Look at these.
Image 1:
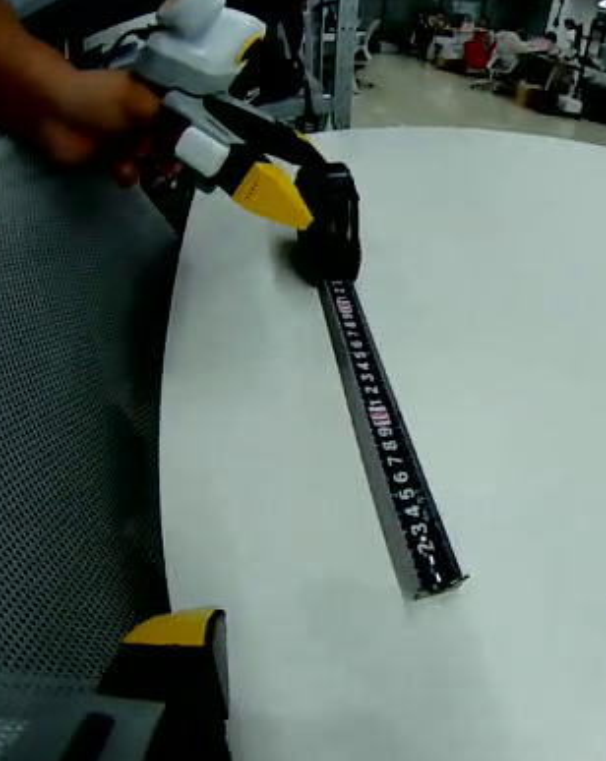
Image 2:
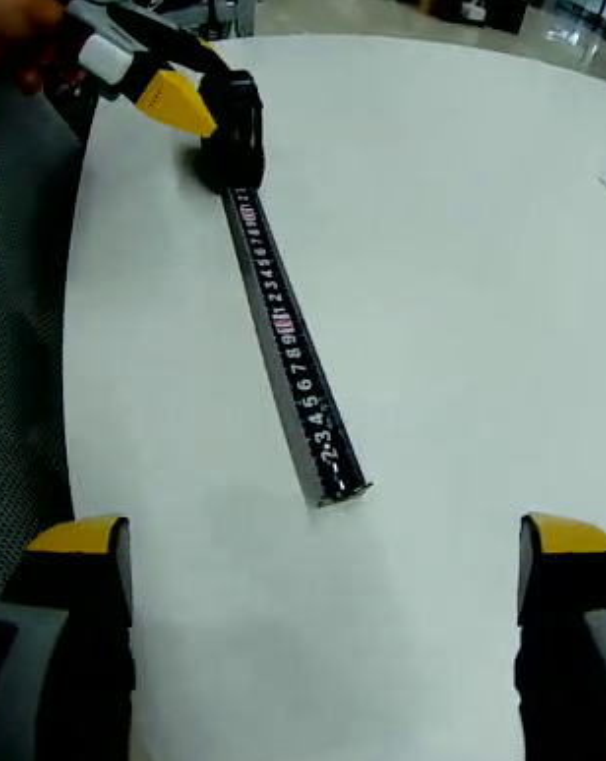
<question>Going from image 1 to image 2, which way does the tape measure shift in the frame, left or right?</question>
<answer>Left.</answer>
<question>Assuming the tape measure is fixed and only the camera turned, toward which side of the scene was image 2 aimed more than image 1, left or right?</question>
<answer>Right.</answer>
